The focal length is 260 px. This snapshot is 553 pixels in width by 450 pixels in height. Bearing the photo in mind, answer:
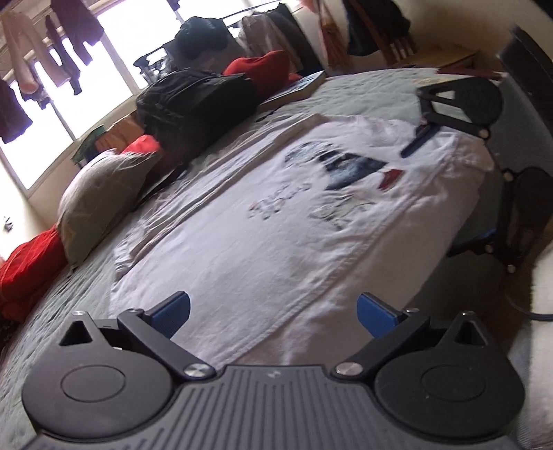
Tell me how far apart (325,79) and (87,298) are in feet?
3.235

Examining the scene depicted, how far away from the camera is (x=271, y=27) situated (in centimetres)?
155.2

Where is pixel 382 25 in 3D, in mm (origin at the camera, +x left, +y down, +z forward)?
(-541, -1037, 885)

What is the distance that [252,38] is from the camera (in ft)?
5.471

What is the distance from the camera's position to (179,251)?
1.017ft

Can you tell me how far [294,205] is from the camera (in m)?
0.263

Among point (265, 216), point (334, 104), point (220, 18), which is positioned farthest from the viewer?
point (220, 18)

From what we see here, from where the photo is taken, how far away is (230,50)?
1.656 m

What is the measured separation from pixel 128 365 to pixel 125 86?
281.6 cm

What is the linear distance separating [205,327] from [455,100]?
27.9 cm

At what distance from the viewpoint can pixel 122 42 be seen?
172.2 centimetres

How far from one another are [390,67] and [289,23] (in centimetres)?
112.7

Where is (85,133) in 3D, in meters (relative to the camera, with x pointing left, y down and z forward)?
(1.826, -0.967, 1.870)

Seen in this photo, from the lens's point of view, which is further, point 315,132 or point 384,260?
point 315,132

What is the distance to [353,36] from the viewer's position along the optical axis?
1006 millimetres

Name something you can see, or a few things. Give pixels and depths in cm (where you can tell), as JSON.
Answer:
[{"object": "bright window", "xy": [95, 70]}, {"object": "white T-shirt", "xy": [277, 222], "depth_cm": 25.6}, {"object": "grey-green bedspread", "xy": [363, 93]}, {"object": "black backpack", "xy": [197, 104], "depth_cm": 63.4}, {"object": "book", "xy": [294, 90], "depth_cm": 74.5}, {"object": "grey pillow", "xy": [100, 201], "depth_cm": 64.4}]

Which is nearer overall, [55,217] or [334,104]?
[334,104]

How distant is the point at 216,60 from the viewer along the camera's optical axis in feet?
5.405
